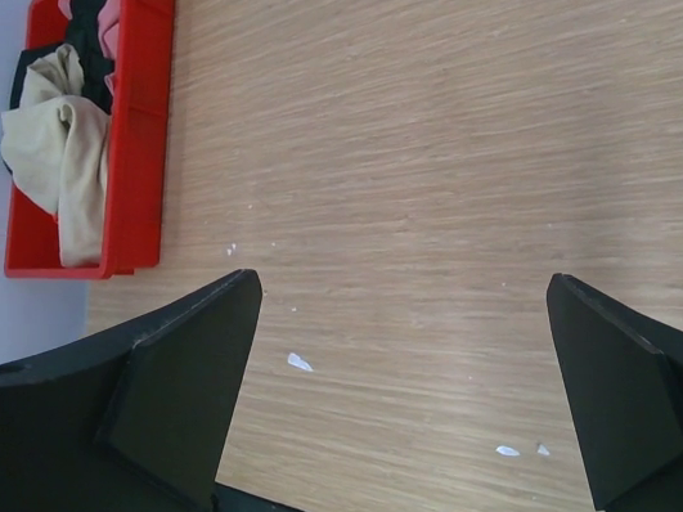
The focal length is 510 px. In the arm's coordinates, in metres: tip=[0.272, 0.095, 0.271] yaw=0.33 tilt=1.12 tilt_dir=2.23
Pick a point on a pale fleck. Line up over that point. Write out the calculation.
Pale fleck: pixel (295, 359)
Spot straight below the gripper: (603, 290)
Offset right in the picture ≈ -0.305 m
Offset up in the picture ≈ -0.071 m
Picture right, in the arm's axes = (cos(yaw), sin(yaw)) = (cos(0.33), sin(0.33)) = (0.946, 0.324)
Picture up, in the arm's axes = (-sin(yaw), cos(yaw)) = (-0.324, 0.946)
Move = offset right · picture right + offset up · picture up = -0.305 · (0.946, 0.324) + (-0.071) · (-0.324, 0.946) = (-0.266, -0.166) m
Target = tip + move = (0.272, 0.095) + (-0.266, -0.166) = (0.006, -0.071) m
Length of the move = √((-0.266)² + (-0.166)²) = 0.314 m
Already lined up (within 0.02 m)? 0.314 ≥ 0.02, so no
